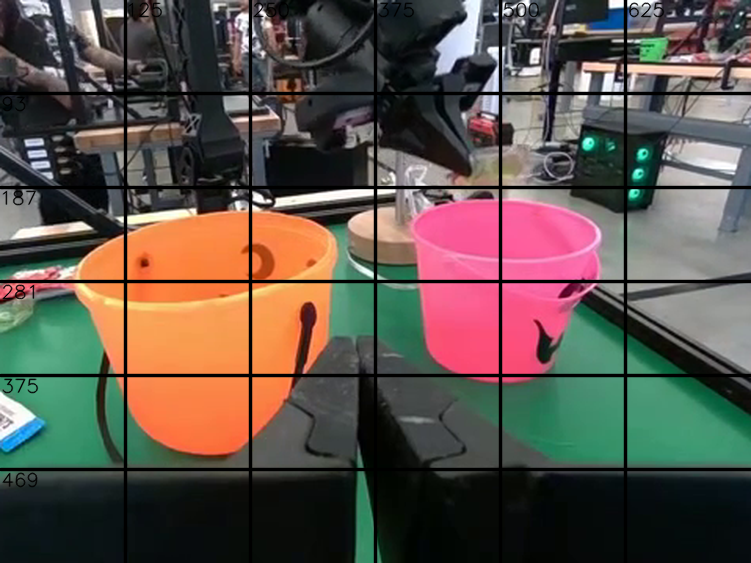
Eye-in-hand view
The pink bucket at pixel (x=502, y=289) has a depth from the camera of 36 cm.
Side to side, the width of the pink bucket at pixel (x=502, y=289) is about 12 cm.
